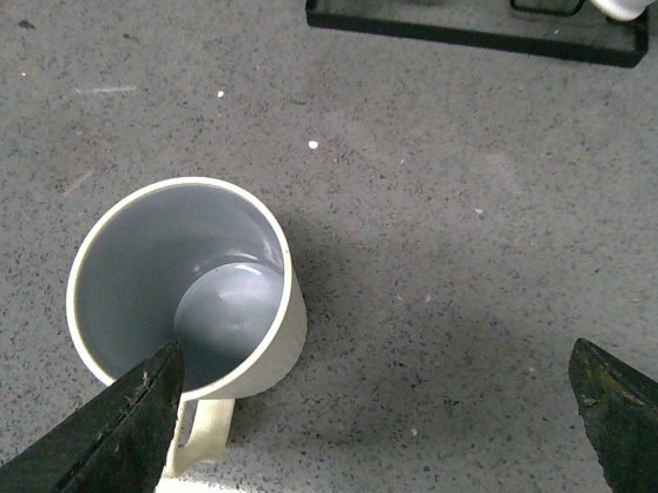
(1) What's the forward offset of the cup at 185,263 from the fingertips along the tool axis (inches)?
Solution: 5.3 in or so.
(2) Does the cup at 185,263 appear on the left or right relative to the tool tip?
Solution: Confirmed: left.
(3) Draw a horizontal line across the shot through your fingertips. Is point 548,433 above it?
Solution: No.
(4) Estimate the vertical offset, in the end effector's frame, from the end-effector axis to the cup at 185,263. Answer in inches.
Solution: The gripper should go 2.4 in down.
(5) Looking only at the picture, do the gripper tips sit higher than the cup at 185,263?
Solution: No.
